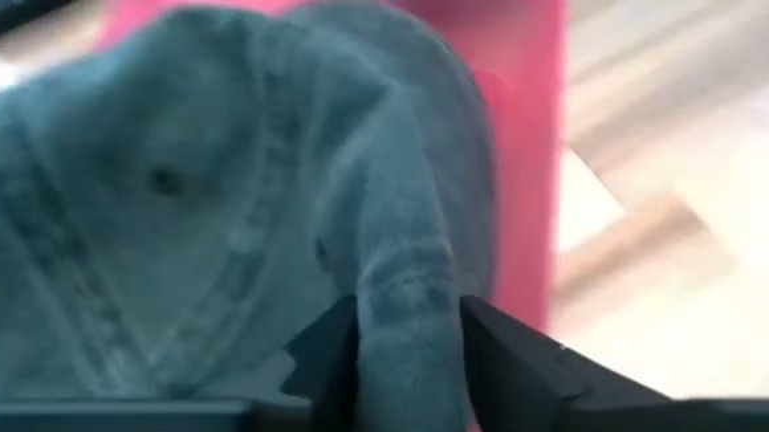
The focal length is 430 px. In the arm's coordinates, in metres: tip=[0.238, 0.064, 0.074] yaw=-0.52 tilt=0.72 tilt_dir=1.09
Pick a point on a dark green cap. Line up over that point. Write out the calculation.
Dark green cap: at (406, 331)
Where the gripper would land: (411, 317)
Offset right in the picture ≈ -0.002 m
Offset up in the picture ≈ -0.008 m
Picture right, in the arm's axes = (cos(yaw), sin(yaw)) = (cos(-0.52), sin(-0.52)) = (0.868, -0.497)
Picture up, in the arm's axes = (-sin(yaw), cos(yaw)) = (0.497, 0.868)
Move = offset right × picture right + offset up × picture up = -0.002 × (0.868, -0.497) + (-0.008) × (0.497, 0.868) = (-0.006, -0.006) m
Target = tip + move = (0.238, 0.064) + (-0.006, -0.006) = (0.232, 0.058) m
Length of the move = √((-0.006)² + (-0.006)²) = 0.008 m
Lined up to begin with (within 0.02 m)? 0.008 < 0.02, so yes
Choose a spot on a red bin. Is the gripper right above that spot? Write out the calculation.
Red bin: at (528, 119)
Where the gripper would land: (411, 317)
Offset right in the picture ≈ 0.069 m
Offset up in the picture ≈ 0.118 m
Picture right, in the arm's axes = (cos(yaw), sin(yaw)) = (cos(-0.52), sin(-0.52)) = (0.868, -0.497)
Picture up, in the arm's axes = (-sin(yaw), cos(yaw)) = (0.497, 0.868)
Move = offset right × picture right + offset up × picture up = 0.069 × (0.868, -0.497) + 0.118 × (0.497, 0.868) = (0.119, 0.068) m
Target = tip + move = (0.238, 0.064) + (0.119, 0.068) = (0.357, 0.132) m
Length of the move = √(0.119² + 0.068²) = 0.137 m
Lined up (within 0.02 m)? 0.137 ≥ 0.02, so no
